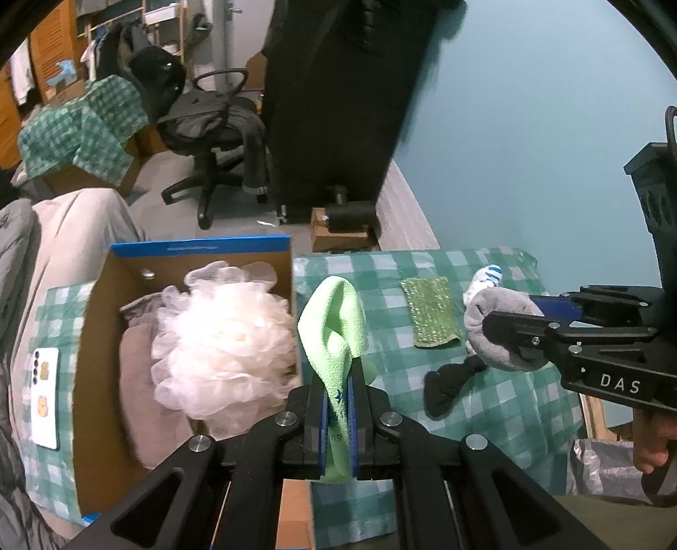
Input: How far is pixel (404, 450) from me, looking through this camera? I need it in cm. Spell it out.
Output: Six centimetres
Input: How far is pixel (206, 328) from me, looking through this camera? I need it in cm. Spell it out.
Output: Twenty-one centimetres
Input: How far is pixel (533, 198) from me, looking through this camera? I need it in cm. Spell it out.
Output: Forty-seven centimetres
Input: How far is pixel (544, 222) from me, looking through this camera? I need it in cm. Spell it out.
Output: Forty-five centimetres
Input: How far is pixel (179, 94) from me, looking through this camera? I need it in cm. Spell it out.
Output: One hundred two centimetres
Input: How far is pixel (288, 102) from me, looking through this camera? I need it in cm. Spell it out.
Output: Seventy-nine centimetres
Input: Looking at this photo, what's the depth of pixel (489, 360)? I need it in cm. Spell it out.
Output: Fifteen centimetres
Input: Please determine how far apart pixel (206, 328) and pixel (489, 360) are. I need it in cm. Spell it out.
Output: Twenty-one centimetres
